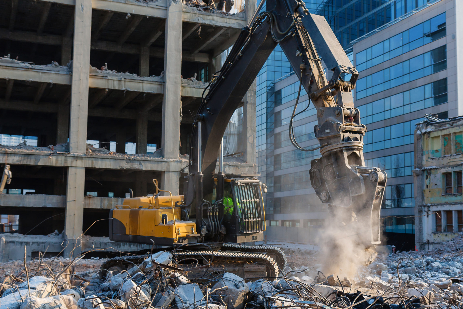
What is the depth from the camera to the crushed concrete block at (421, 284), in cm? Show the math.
Opposite edges: (415, 282), (428, 285)
Real size across the line of sight ≈ 27.6 cm
Size in pixels = √((428 − 415)² + (285 − 282)²) = 13 px
Focal length ≈ 420 px
Depth = focal length × real size ÷ size in pixels = 420 × 27.6 ÷ 13 = 891.7 cm
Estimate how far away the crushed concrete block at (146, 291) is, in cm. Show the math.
Opposite edges: (140, 285), (149, 298)
Real size across the line of sight ≈ 25.0 cm
Size in pixels = √((149 − 140)² + (298 − 285)²) = 16 px
Depth = focal length × real size ÷ size in pixels = 420 × 25.0 ÷ 16 = 656.2 cm
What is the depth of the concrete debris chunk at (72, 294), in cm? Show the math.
Opposite edges: (60, 292), (78, 299)
Real size across the line of sight ≈ 29.9 cm
Size in pixels = √((78 − 60)² + (299 − 292)²) = 19 px
Depth = focal length × real size ÷ size in pixels = 420 × 29.9 ÷ 19 = 660.9 cm
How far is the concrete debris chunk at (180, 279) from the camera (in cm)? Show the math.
Opposite edges: (172, 272), (189, 283)
Real size across the line of sight ≈ 33.8 cm
Size in pixels = √((189 − 172)² + (283 − 272)²) = 20 px
Depth = focal length × real size ÷ size in pixels = 420 × 33.8 ÷ 20 = 709.8 cm
